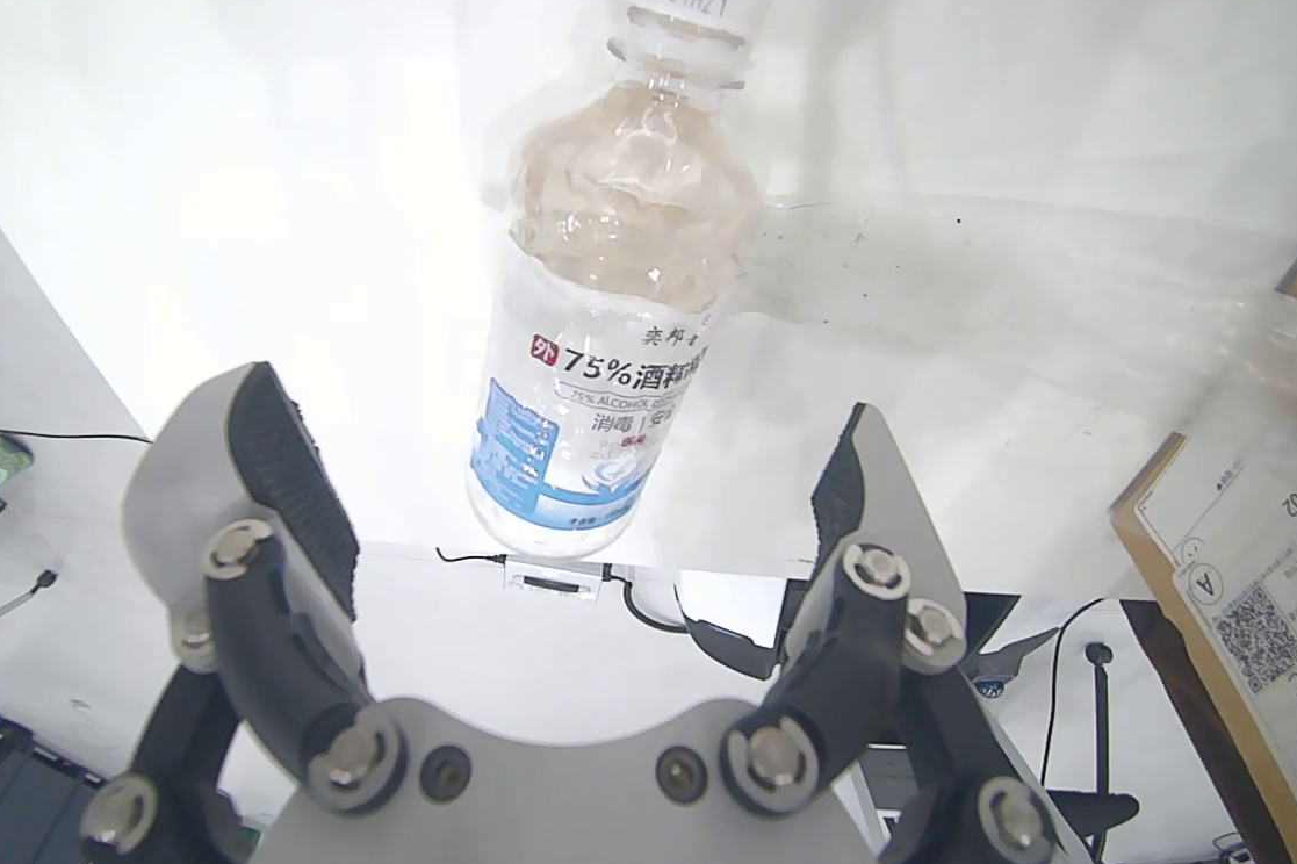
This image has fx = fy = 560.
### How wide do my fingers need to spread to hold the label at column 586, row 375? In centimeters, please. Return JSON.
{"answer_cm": 5.5}

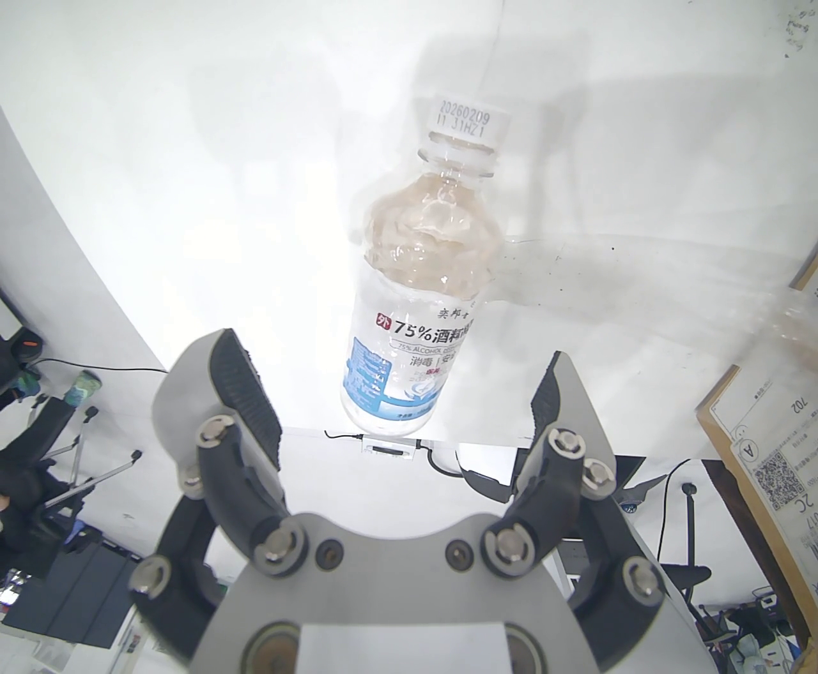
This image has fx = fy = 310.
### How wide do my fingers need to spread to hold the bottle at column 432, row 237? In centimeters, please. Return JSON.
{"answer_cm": 5.8}

